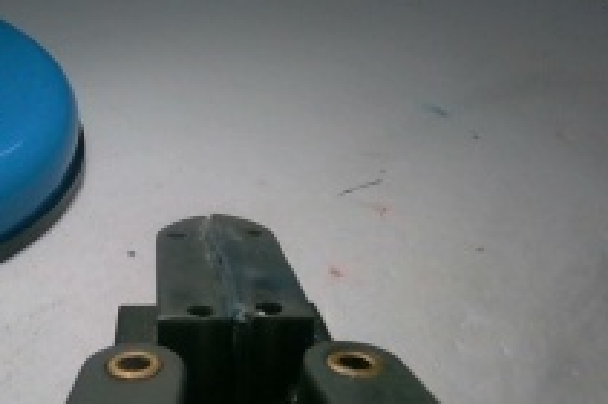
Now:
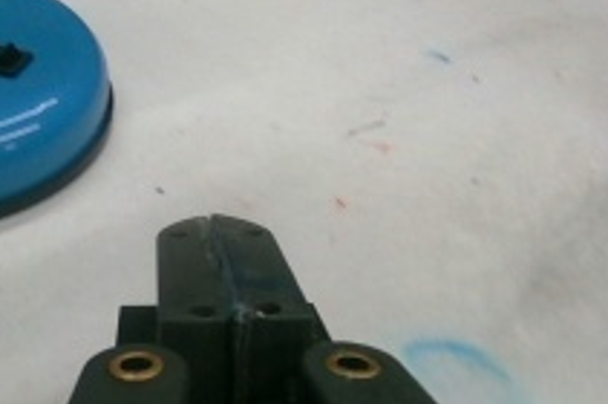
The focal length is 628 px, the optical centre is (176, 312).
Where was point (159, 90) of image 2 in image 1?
[137, 137]
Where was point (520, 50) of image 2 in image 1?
[519, 106]
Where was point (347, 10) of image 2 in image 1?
[339, 57]
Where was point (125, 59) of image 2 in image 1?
[100, 101]
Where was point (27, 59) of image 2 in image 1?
out of view
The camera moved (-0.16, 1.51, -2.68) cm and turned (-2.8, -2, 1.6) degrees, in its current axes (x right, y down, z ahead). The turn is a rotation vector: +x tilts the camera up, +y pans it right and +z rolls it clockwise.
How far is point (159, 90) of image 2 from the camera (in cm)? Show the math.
Same point in image 1: (137, 137)
Lens distortion: small
Corrected for the turn = (137, 137) rotated by (2.8, 2, -1.6) degrees = (153, 105)
Disparity in y = 105 - 90 = 15 px
Pixels from centre = 105 - 312 = -207 px
Depth = (focal length * move down - pixels from centre * move ahead) / disparity = (628 * 1.51 - (-207) * (-2.68)) / 15 = (948.28 - 554.76) / 15 = 393.52 / 15 = 26.2 cm
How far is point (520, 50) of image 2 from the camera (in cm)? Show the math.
Same point in image 1: (519, 106)
Lens distortion: small
Corrected for the turn = (519, 106) rotated by (2.8, 2, -1.6) degrees = (548, 57)
Disparity in x = 548 - 520 = 28 px
Pixels from centre = 548 - 176 = 372 px
Depth = (focal length * move right - pixels from centre * move ahead) / disparity = (628 * (-0.16) - 372 * (-2.68)) / 28 = (-100.48 - (-996.96)) / 28 = 896.48 / 28 = 32.0 cm
